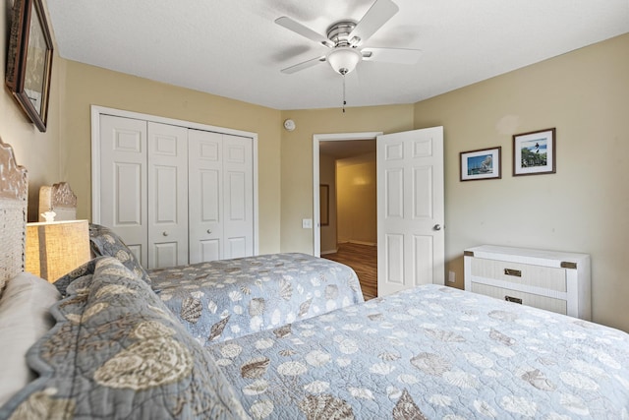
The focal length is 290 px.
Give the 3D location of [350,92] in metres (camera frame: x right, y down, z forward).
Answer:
(0.41, -1.33, 3.30)

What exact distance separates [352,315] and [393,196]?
7.95 feet

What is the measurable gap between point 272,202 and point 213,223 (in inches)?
33.1

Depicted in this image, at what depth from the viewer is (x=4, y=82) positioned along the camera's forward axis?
114cm

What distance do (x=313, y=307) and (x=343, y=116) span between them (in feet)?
8.58

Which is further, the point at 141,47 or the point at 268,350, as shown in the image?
the point at 141,47

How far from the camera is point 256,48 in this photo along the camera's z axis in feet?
7.73

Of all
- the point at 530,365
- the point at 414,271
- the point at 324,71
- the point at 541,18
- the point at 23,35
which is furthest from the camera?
the point at 414,271

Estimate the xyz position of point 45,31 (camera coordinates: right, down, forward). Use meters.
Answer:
(-1.49, -0.99, 1.62)

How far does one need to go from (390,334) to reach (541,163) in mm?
2439

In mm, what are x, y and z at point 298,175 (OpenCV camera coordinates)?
(-220, -466, 3938)

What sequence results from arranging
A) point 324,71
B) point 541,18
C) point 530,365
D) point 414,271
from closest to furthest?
point 530,365 < point 541,18 < point 324,71 < point 414,271

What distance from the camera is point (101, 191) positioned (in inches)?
108

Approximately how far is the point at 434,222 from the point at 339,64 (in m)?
2.07

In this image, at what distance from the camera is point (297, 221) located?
394cm

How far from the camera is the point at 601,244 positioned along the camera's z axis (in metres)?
2.29

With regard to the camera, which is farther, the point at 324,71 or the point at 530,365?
the point at 324,71

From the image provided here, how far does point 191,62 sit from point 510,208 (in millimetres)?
3272

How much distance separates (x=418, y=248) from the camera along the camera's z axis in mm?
3387

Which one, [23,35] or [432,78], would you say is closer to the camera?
[23,35]

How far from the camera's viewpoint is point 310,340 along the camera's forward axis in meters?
1.11

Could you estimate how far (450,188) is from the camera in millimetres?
3316

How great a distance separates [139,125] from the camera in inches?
115
